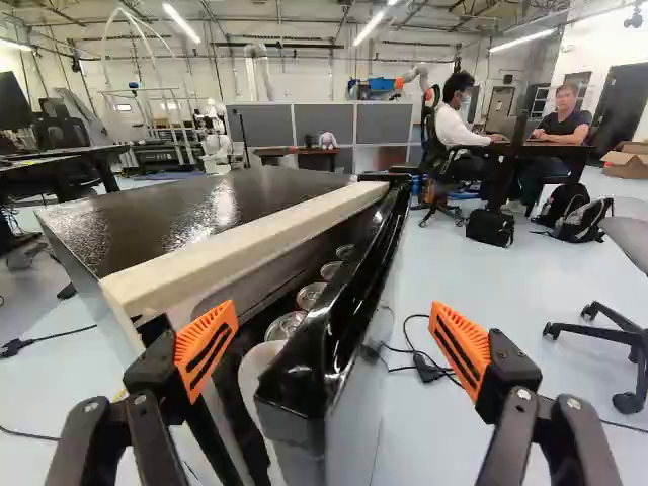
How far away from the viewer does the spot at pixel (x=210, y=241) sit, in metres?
0.223 metres
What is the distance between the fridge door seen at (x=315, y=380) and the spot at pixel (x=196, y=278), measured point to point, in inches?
4.8 inches
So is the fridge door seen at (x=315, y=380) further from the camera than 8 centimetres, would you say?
yep
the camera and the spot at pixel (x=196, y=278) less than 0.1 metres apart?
nope
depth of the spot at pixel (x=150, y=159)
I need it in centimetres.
490.2 centimetres
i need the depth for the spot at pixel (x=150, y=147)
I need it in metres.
4.808 metres
